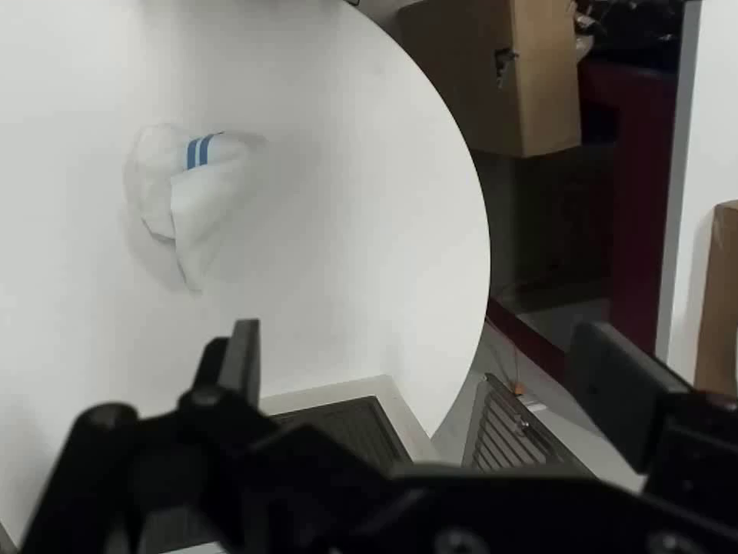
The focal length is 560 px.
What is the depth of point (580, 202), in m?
1.728
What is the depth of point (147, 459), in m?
0.107
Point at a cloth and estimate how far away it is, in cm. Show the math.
Pixel: (191, 179)
Opposite edges: (128, 161), (229, 214)
Size in pixels = sqrt((229 - 128)^2 + (214 - 161)^2) = 114 px
Physical size ≈ 14.5 cm
Distance = focal length * physical size / size in pixels = 560 * 14.5 / 114 = 71.2 cm
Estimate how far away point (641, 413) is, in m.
0.128
